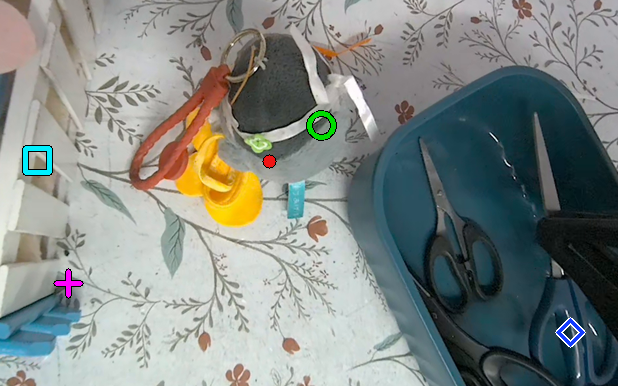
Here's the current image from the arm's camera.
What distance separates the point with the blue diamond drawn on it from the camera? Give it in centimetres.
33.7 cm.
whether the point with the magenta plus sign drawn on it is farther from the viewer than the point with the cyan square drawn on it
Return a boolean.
True
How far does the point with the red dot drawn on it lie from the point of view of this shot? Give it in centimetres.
24.0 cm.
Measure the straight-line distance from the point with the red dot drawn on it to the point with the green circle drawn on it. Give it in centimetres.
3.4 cm.
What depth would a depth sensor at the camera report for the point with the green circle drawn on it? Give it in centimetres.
23.5 cm.
